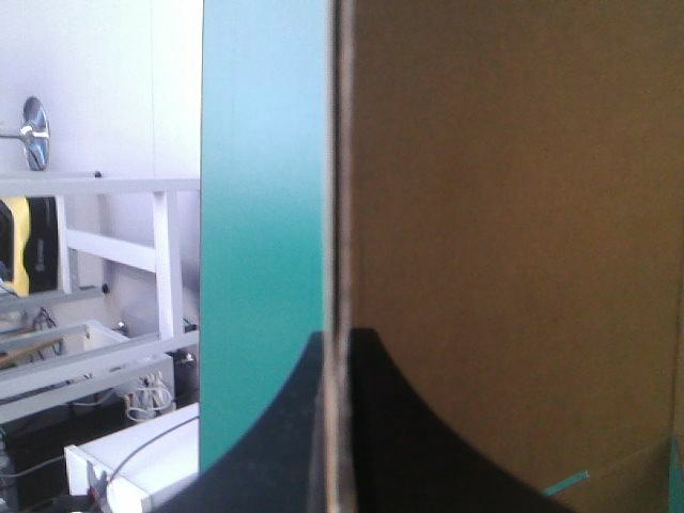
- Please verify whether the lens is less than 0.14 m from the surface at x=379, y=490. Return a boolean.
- true
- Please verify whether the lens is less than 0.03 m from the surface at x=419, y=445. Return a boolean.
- false
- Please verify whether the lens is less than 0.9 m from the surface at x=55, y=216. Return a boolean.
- false
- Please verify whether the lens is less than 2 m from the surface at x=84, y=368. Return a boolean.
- true
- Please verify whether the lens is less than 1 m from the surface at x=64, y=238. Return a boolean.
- false
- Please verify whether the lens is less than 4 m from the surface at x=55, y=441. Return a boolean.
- true
